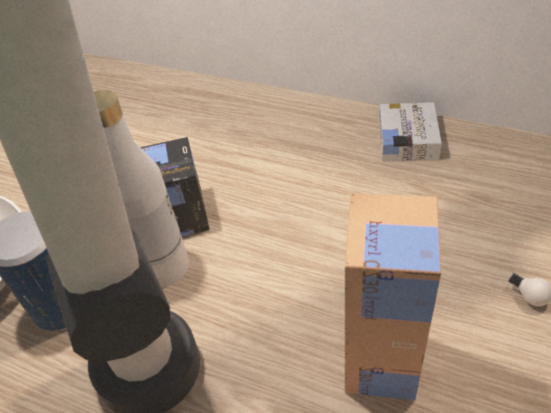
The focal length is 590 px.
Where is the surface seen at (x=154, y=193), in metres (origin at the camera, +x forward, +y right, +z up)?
(0.552, -0.113, 0.012)

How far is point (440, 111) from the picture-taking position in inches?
30.92

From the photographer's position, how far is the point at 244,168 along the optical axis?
0.756m

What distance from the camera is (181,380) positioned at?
0.533 m

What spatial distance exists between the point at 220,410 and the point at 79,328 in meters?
0.179

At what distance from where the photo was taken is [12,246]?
537 mm

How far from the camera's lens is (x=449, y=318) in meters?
0.588

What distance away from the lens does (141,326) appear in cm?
45.8

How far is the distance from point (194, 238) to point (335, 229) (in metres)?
0.162

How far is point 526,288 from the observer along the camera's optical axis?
579 mm

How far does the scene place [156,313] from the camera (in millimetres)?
456

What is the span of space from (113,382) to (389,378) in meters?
0.245

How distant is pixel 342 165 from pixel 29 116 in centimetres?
47.8

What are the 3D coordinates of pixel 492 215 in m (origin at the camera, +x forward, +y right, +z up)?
(0.669, 0.242, -0.011)

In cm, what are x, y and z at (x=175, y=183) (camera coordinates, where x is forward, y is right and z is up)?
(62.6, -10.5, 2.5)

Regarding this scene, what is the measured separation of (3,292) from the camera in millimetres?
656
